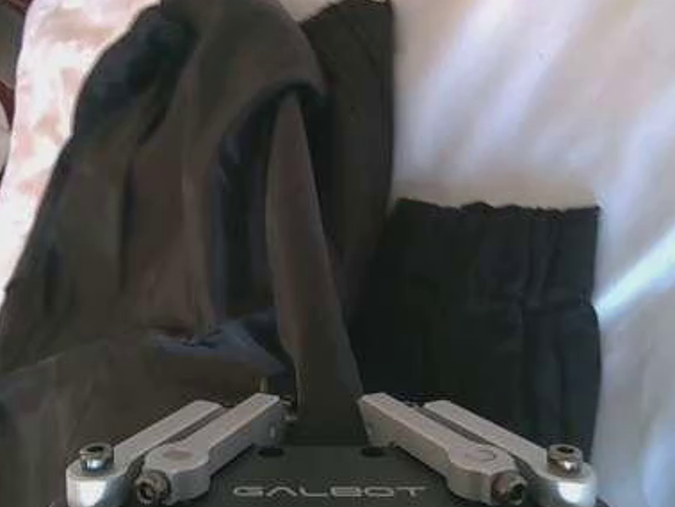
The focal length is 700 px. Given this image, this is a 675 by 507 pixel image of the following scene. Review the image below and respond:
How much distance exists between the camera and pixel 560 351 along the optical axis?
0.24 metres

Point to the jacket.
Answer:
(225, 201)

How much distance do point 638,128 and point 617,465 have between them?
0.12 m

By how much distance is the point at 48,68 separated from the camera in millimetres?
1098

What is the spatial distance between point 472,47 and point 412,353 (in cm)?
15.0

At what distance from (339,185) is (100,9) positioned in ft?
2.63

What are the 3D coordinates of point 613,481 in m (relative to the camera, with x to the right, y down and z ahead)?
(0.083, 0.069, 0.221)

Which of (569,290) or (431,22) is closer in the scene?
(569,290)

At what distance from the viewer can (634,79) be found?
0.26 metres

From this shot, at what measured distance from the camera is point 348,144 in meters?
0.34

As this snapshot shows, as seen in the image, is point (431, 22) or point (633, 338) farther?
point (431, 22)

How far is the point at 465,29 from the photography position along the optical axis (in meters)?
0.34

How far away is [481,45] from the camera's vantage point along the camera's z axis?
0.33 metres

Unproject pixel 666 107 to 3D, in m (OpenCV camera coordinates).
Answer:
(0.113, -0.051, 0.249)

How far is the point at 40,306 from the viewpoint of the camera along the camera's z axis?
1.584ft

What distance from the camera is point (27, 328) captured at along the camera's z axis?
1.592ft

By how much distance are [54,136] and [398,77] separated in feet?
2.15
